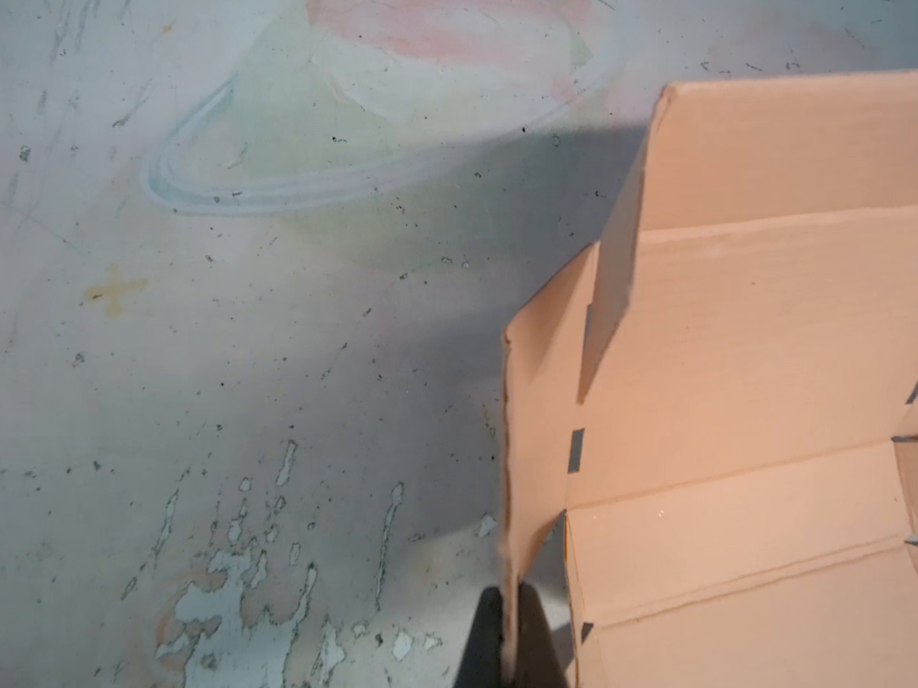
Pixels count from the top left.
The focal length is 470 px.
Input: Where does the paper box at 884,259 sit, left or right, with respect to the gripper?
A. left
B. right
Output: B.
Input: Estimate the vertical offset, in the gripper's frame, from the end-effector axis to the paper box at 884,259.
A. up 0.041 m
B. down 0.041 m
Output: A.
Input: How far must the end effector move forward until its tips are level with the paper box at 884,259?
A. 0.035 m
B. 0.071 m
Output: B.
